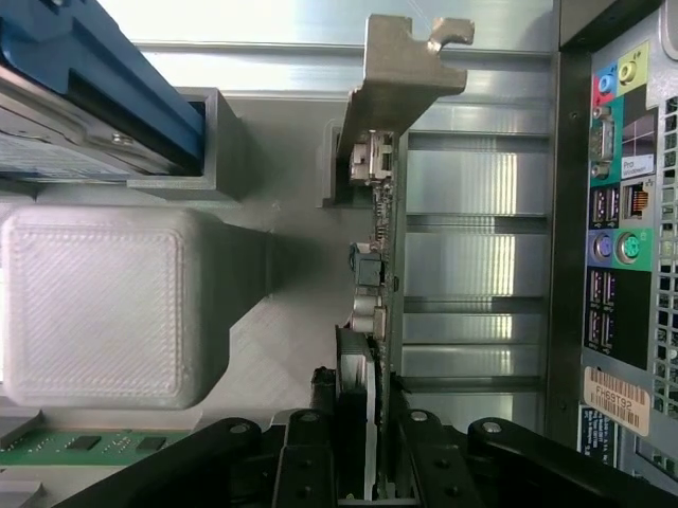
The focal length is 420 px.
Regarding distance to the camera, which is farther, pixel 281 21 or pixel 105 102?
pixel 281 21

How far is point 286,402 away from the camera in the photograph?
0.199 metres

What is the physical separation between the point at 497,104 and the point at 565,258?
0.081 meters

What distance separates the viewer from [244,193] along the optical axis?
7.63 inches

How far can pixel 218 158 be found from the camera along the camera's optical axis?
0.157m

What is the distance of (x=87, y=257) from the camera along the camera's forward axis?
54 mm

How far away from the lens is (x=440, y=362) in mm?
206

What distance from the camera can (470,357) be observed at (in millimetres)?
207

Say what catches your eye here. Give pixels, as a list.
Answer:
- silver bracket (396, 74)

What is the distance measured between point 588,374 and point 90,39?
0.212m

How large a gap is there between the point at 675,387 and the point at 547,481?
3.54 inches

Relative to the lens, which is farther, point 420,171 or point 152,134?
point 420,171

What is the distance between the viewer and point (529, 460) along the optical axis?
8.8cm

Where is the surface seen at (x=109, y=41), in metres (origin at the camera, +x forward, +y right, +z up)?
(0.088, -0.049, 0.047)

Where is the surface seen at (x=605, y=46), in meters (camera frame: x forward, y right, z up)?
(0.175, 0.114, 0.091)

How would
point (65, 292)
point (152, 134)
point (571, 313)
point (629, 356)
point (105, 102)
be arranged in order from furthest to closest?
point (571, 313) → point (629, 356) → point (152, 134) → point (105, 102) → point (65, 292)

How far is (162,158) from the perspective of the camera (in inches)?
5.13

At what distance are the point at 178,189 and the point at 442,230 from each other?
12.1cm
